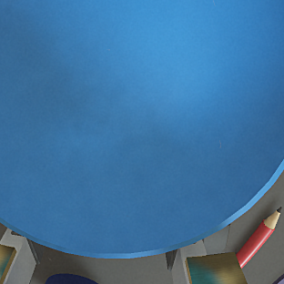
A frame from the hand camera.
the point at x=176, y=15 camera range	0.075m
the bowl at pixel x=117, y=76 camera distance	0.083m
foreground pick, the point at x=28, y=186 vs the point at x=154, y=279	The point at x=28, y=186
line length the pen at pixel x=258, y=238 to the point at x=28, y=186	0.124m
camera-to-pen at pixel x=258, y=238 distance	0.111m
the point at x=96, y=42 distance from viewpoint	0.078m
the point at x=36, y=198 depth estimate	0.084m
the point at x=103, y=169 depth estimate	0.093m
